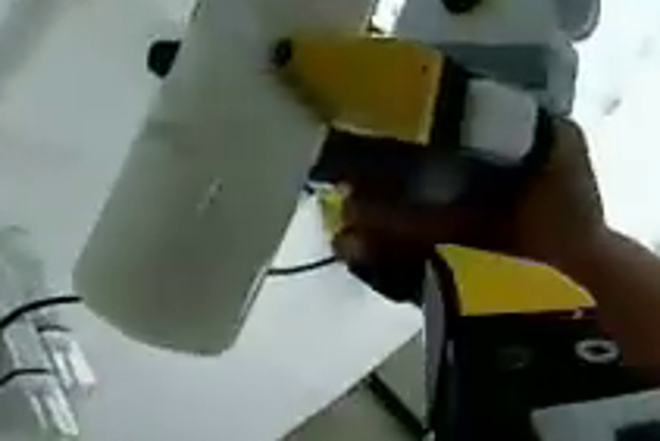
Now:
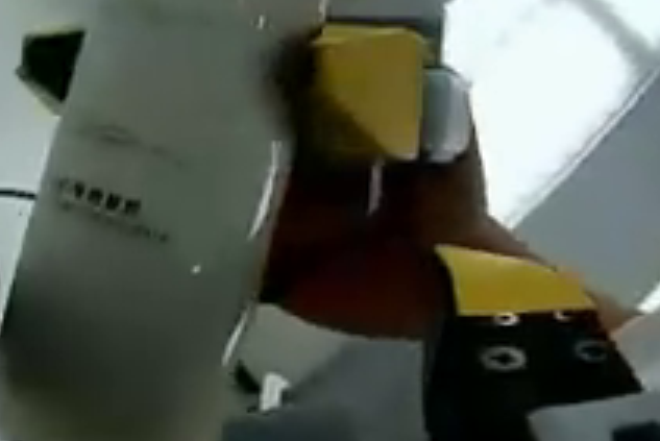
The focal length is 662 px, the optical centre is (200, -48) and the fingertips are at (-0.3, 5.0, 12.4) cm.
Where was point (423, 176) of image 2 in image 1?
[519, 192]
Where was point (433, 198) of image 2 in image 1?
[530, 212]
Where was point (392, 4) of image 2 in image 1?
[509, 33]
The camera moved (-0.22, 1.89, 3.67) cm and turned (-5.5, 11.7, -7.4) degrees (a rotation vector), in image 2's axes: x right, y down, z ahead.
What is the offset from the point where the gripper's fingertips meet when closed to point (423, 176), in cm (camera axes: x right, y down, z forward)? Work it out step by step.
Same point in image 1: (519, 192)
Lens distortion: too large to triangulate
Estimated depth ≈ 21.9 cm
Right of the camera ≈ 8.0 cm
Down from the camera ≈ 8.0 cm
From the fingertips = (right, down, depth) − fingertips = (8.0, 8.0, 21.9) − (-0.3, 5.0, 12.4) = (8.3, 3.0, 9.5) cm
Between the fingers? no
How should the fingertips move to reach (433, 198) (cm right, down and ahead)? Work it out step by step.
Same point in image 1: (530, 212)
Lens distortion: too large to triangulate
Estimated depth ≈ 21.7 cm
Right of the camera ≈ 8.4 cm
Down from the camera ≈ 8.9 cm
From the fingertips = (right, down, depth) − fingertips = (8.4, 8.9, 21.7) − (-0.3, 5.0, 12.4) = (8.7, 3.9, 9.3) cm
Between the fingers? no
